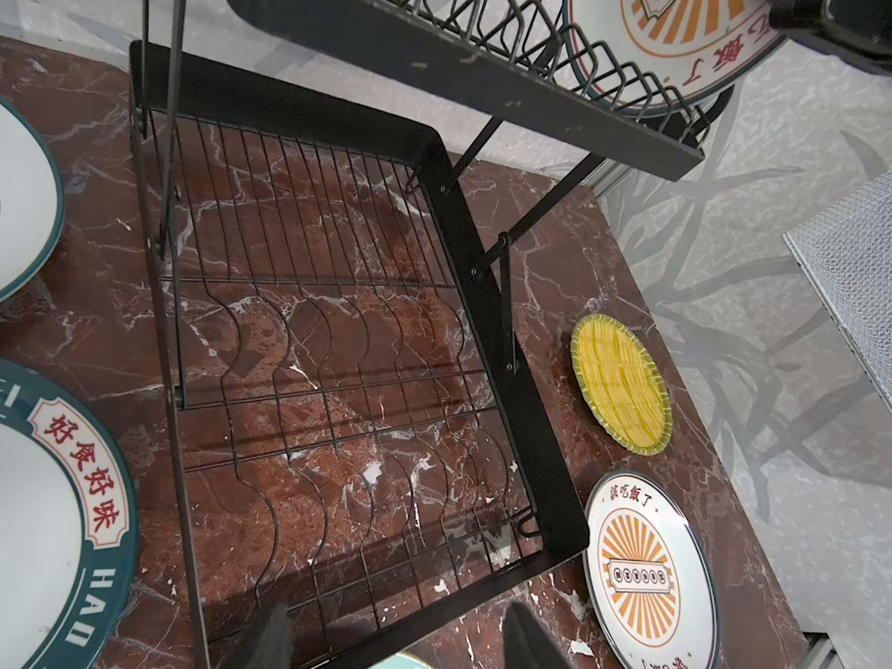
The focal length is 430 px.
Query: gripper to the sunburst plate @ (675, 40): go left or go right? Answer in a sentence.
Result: The sunburst plate @ (675, 40) lies to the gripper's right.
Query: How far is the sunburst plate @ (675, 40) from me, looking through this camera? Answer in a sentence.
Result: The distance from the camera to the sunburst plate @ (675, 40) is 23.7 cm.
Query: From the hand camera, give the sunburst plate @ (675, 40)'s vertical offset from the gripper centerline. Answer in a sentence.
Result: Relative to where the jaws point in the wrist view, the sunburst plate @ (675, 40) is 13.9 cm up.
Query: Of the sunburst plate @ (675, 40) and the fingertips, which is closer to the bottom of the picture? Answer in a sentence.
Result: The fingertips are closer to the bottom edge than the sunburst plate @ (675, 40).
